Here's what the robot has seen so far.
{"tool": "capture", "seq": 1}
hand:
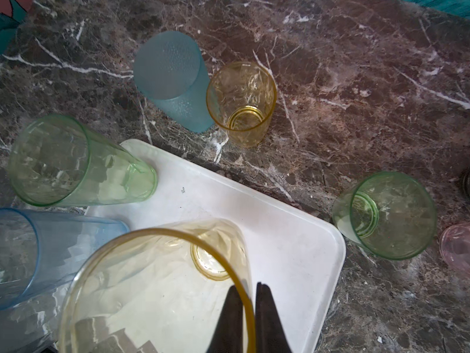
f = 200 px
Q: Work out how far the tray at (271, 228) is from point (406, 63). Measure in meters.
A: 0.325m
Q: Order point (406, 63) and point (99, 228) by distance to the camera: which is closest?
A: point (99, 228)
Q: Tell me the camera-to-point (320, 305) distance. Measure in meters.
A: 0.263m
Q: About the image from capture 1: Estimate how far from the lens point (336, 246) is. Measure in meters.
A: 0.271m
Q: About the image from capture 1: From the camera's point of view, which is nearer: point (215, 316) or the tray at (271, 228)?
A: point (215, 316)
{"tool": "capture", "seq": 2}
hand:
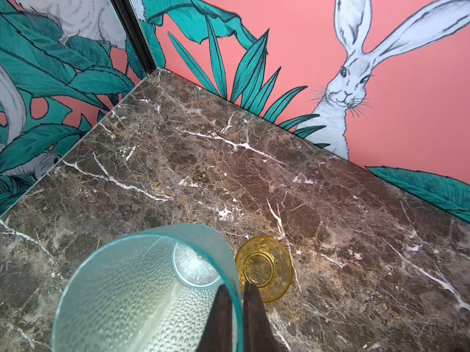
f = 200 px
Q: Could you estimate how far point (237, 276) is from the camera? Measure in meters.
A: 0.093m
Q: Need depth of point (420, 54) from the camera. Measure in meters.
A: 0.267m
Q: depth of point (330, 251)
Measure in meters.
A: 0.371m
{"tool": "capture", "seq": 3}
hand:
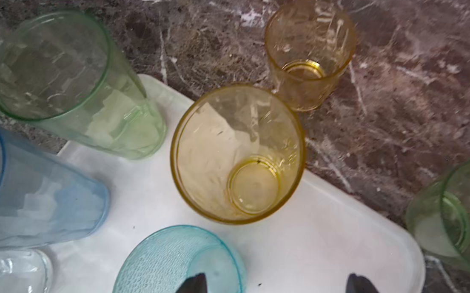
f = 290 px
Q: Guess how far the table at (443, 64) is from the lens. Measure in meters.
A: 0.318m
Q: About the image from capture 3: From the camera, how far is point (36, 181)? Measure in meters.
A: 0.222m
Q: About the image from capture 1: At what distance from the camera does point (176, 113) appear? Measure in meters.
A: 0.253m
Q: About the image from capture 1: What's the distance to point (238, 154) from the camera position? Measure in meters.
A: 0.319m
